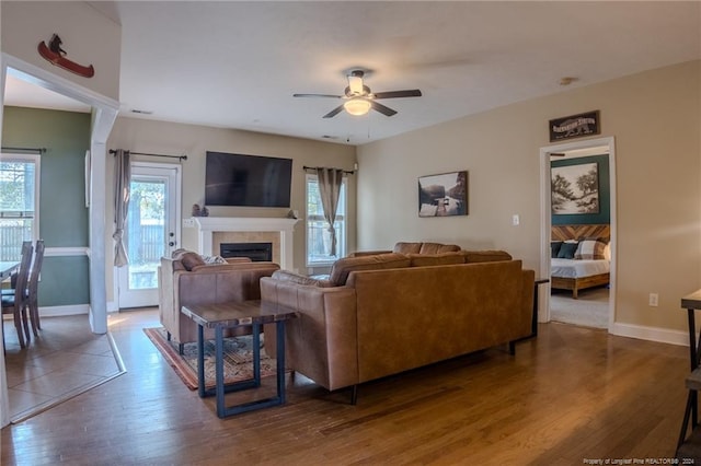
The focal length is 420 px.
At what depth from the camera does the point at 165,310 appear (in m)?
4.18

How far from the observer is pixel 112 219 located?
5.91 meters

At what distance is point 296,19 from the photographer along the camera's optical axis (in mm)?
3150

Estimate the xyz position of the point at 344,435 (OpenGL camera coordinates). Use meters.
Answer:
(-0.03, -1.10, -2.30)

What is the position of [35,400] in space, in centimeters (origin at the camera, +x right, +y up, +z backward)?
(-206, -110, -277)

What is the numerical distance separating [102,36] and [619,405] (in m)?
4.35

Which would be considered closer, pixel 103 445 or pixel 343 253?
pixel 103 445

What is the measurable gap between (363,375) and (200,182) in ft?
15.7

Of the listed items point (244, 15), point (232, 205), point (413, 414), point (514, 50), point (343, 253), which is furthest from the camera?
point (343, 253)

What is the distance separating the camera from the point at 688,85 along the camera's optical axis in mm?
3992

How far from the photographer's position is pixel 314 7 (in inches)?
117

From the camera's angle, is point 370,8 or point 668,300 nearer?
point 370,8

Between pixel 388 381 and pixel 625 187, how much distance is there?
326 cm

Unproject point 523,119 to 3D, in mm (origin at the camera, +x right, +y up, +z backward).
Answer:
(2155, 1416, -5293)

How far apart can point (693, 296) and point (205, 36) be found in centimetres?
373

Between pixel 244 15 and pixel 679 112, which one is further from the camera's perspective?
pixel 679 112

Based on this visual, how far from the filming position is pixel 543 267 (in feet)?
16.7

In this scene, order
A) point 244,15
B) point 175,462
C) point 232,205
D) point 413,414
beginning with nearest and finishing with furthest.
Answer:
point 175,462 < point 413,414 < point 244,15 < point 232,205

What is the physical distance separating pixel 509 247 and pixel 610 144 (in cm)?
164

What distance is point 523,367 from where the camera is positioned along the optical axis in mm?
3445

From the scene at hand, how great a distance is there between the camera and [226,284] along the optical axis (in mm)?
3900

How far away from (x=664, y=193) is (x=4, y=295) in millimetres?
6517

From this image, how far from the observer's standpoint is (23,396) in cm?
284
